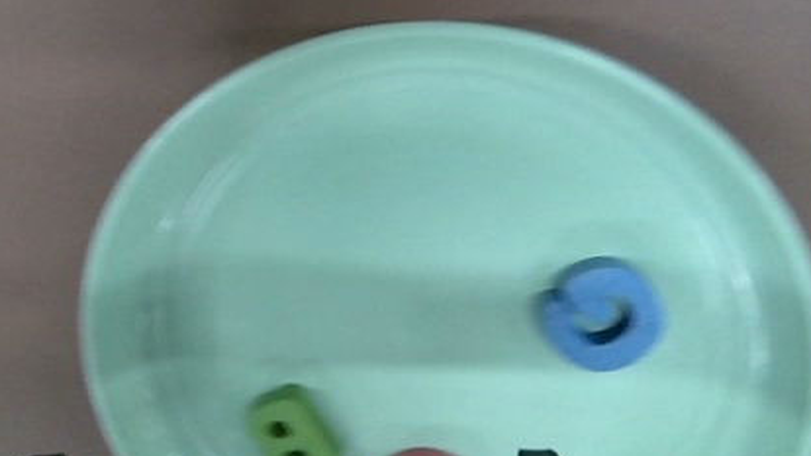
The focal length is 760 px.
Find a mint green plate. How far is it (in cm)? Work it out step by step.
Position in the image: (345, 226)
Opposite edges: (104, 434), (798, 227)
Size in the image = sqrt((798 - 104)^2 + (434 - 227)^2) = 724 px
Actual size: about 19.5 cm
Distance = focal length * actual size / size in the image = 760 * 19.5 / 724 = 20.5 cm
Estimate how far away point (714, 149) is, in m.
0.172
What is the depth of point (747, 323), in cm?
19.6
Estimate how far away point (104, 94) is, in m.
0.221
